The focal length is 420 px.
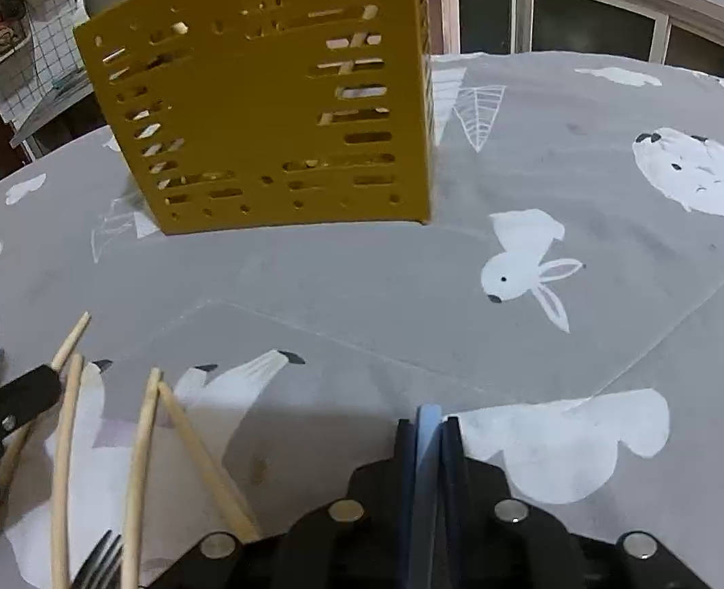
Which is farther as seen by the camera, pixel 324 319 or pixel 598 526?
pixel 324 319

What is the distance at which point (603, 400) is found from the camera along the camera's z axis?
0.118 m

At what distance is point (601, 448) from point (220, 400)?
13.1cm

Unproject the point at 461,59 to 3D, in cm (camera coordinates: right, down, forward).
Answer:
(7.4, -19.3, 29.7)

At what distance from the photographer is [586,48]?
3.369ft

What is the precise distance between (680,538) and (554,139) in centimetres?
21.3

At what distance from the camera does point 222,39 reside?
0.135m

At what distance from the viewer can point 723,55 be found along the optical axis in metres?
0.630

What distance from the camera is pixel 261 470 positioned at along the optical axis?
12.5 cm

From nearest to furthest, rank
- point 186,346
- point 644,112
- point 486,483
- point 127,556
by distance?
1. point 486,483
2. point 127,556
3. point 186,346
4. point 644,112

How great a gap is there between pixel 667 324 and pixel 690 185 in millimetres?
110

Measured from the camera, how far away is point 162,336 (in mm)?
171

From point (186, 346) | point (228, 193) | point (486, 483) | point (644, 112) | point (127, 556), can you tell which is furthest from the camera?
point (644, 112)

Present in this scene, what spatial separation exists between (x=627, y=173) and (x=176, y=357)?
23.9 cm

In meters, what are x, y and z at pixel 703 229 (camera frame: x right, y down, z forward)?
(0.166, -0.036, 0.155)

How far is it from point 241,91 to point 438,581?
0.607ft

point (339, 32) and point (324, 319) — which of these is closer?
point (339, 32)

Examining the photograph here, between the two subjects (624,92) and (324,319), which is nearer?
(324,319)

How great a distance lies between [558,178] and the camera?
0.627ft

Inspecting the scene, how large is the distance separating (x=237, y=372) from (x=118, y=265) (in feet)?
0.395

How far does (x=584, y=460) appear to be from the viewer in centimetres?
10.7

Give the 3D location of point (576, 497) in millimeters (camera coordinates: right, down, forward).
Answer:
(61, 59, 100)

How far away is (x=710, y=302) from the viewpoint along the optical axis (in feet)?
0.427
